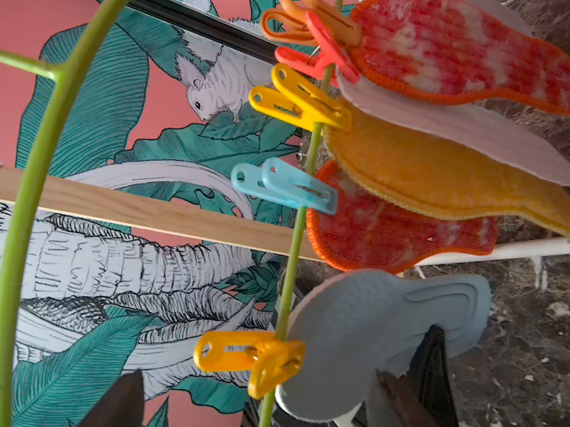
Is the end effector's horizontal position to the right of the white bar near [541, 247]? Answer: no
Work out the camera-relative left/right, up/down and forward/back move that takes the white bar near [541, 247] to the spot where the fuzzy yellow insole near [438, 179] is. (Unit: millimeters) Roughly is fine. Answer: 130mm left, then 49mm up, then 85mm back
